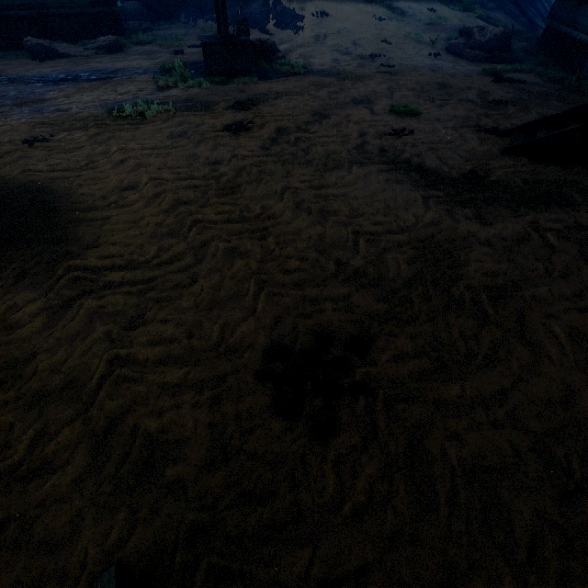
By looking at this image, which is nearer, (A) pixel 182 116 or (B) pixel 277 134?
(B) pixel 277 134

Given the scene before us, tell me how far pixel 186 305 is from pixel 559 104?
34.4ft

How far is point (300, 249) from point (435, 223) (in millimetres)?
1737

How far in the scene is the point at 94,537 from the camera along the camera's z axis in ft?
5.21

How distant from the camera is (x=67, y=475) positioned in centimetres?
179

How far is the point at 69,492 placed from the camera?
1744 mm

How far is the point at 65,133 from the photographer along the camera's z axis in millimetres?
5438

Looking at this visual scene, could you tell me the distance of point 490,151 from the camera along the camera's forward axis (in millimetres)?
5352

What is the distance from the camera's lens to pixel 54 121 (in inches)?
230

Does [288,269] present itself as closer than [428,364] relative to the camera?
No

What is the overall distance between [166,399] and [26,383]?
42.2 inches

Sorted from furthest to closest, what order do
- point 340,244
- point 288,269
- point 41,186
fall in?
point 41,186 > point 340,244 > point 288,269

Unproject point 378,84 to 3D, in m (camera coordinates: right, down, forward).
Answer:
(2.46, -6.05, 8.52)

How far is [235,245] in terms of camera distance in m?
3.34

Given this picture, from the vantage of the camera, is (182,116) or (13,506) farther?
(182,116)

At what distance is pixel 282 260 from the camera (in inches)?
125

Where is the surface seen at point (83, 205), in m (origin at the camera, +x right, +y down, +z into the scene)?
(-2.76, -1.16, 3.85)

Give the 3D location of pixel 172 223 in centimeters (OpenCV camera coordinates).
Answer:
(-149, -86, 361)

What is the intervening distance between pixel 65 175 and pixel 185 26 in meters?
18.7

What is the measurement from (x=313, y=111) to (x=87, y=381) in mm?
6821

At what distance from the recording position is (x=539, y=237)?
322cm

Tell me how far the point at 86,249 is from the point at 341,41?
14.9 meters

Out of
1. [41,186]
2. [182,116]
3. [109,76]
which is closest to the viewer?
[41,186]
